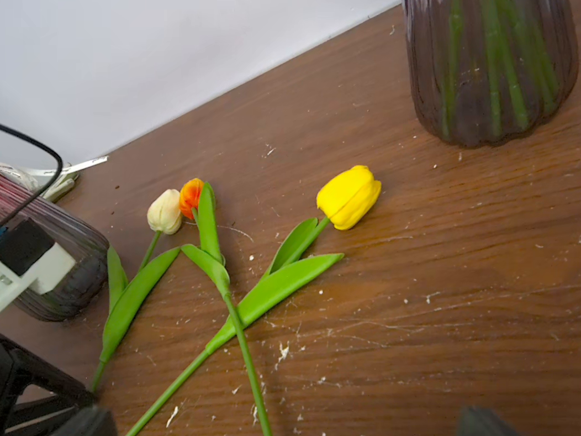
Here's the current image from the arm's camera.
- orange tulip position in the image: <192, 193>
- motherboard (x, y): not in frame
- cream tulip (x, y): <165, 210>
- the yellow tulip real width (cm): 4
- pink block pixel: not in this picture
